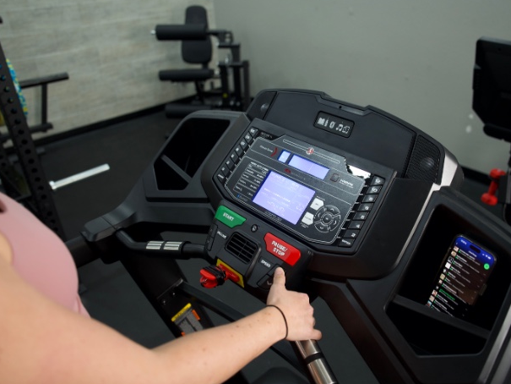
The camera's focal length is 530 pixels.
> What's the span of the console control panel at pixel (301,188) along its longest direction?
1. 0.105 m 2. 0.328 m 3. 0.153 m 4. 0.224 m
2
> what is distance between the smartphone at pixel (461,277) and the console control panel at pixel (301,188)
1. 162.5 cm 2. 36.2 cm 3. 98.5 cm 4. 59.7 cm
2
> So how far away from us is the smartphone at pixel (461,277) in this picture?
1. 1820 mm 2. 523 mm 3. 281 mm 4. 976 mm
4
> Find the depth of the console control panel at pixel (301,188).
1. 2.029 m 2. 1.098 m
2
